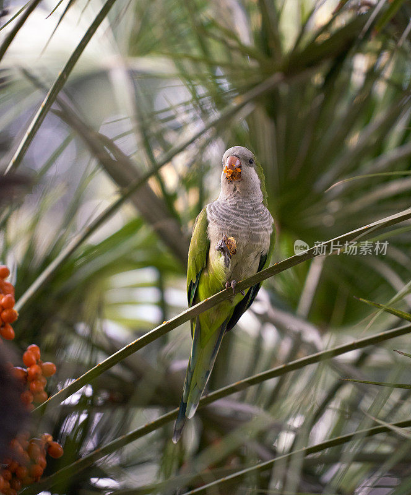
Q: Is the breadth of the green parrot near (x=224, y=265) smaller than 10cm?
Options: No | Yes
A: Yes
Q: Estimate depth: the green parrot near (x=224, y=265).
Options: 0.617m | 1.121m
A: 0.617m
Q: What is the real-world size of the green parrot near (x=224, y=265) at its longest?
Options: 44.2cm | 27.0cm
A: 27.0cm
